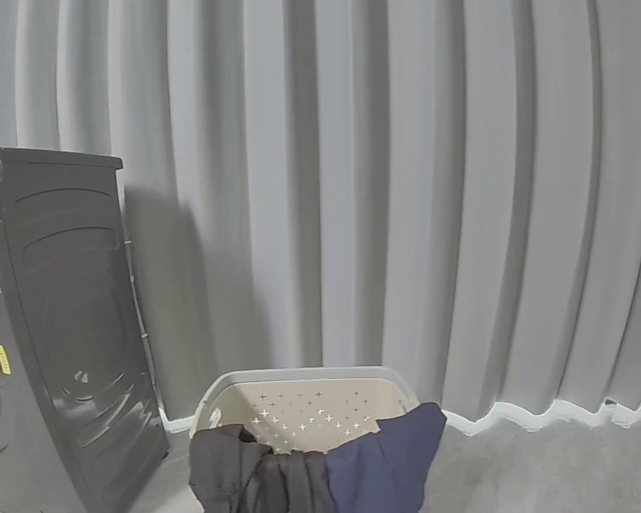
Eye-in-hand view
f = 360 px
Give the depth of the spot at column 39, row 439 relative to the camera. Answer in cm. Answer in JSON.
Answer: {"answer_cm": 53.4}
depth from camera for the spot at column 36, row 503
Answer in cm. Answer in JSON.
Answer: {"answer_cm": 57.4}
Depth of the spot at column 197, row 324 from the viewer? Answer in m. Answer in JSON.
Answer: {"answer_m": 1.084}
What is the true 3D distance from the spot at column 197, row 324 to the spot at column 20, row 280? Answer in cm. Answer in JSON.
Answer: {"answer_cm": 60.4}
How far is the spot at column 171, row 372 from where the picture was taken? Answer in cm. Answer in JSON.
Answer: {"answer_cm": 106.4}
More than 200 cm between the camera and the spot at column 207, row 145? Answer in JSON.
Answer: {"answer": false}
